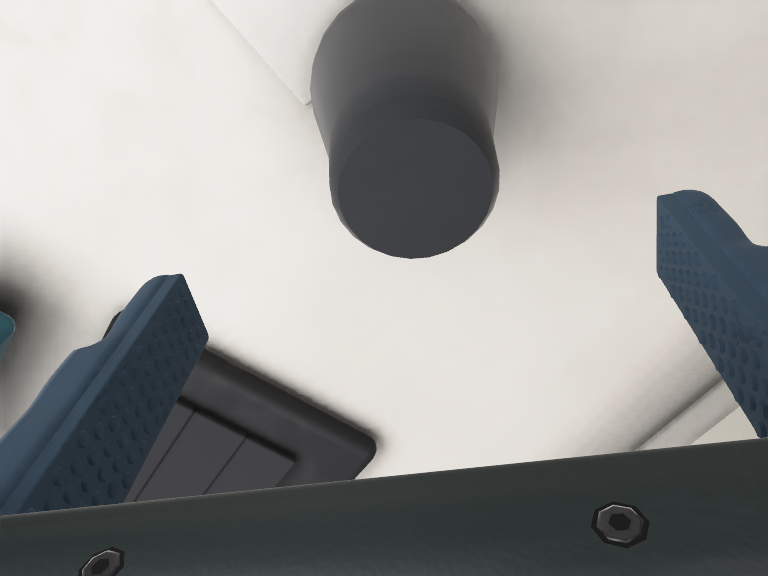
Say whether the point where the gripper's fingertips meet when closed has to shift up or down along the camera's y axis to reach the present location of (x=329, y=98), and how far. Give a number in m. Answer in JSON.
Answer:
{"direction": "up", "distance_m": 0.067}

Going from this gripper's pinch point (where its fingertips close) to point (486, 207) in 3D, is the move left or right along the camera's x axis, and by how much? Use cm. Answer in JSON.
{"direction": "right", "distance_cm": 2.7}

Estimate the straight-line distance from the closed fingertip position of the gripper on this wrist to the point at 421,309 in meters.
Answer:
0.210

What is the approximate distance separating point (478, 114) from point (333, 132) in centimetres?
5.0

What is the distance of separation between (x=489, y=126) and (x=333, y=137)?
0.053 metres

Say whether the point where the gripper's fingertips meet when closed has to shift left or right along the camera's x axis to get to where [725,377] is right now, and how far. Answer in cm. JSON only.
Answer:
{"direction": "right", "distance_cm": 5.4}

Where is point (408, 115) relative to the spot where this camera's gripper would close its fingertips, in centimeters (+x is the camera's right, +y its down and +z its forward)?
(0.0, -4.8, 3.9)

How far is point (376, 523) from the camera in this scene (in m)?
0.062

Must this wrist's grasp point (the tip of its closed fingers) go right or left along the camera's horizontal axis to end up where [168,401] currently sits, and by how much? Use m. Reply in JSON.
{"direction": "left", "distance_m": 0.055}

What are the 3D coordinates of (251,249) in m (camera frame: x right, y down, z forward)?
(-0.073, -0.021, 0.349)

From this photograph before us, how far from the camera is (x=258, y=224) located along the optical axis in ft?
1.120

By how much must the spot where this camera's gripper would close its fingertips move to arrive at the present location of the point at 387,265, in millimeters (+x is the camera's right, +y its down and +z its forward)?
(-5, -9, 196)

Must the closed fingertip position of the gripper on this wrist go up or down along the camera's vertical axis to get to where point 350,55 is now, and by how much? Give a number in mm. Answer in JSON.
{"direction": "up", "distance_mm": 83}

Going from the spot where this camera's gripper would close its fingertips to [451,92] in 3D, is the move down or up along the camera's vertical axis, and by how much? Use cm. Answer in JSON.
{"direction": "up", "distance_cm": 6.0}

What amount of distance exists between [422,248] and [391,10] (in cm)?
10.0

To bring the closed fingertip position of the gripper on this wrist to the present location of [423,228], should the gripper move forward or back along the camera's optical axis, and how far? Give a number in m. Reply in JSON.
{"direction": "forward", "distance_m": 0.060}

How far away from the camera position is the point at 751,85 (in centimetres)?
29.0

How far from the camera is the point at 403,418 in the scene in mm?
404

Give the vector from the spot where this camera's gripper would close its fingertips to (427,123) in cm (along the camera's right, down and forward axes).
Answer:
(0.6, -4.6, 3.9)

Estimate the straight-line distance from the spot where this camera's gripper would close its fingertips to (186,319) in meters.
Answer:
0.056
